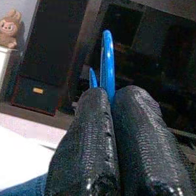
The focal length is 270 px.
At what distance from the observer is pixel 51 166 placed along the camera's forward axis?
65 mm

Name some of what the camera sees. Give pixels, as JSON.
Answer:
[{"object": "blue wire", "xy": [106, 59]}]

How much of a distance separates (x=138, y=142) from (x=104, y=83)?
1.53 inches

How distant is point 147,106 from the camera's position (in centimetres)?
8.0

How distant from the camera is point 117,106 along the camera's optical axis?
86 millimetres

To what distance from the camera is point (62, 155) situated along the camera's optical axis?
64 mm

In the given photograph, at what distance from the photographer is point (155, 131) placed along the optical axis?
68 millimetres

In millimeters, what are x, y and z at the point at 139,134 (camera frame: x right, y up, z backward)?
(10, -9, -68)

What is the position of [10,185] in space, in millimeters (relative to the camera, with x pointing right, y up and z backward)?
(-127, -126, -392)

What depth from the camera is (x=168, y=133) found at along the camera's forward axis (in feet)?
0.227

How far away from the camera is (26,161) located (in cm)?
56.5

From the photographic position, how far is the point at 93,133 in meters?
0.066
